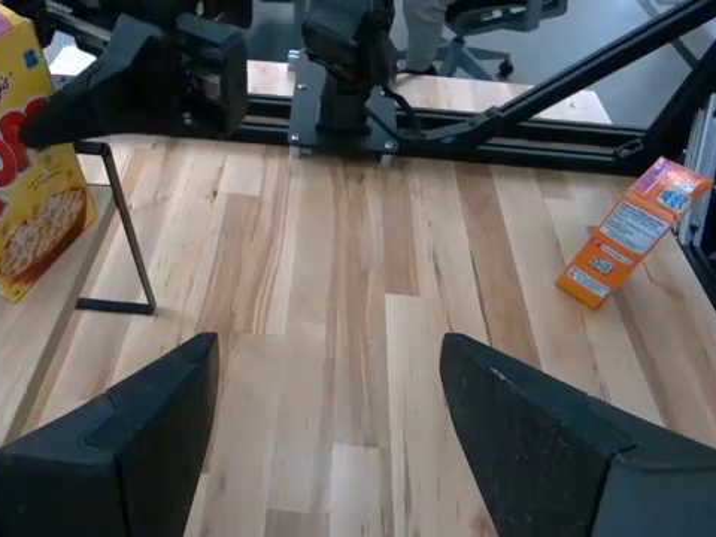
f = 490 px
To lose sight of the orange box at (663, 194) as quickly as possible by panning, which way should the camera go, right or left? -> left
Placing a thin print of this photo face down on a lightbox and looking down through the paper, which side would the orange box at (663, 194) appear on: right or left? -> left
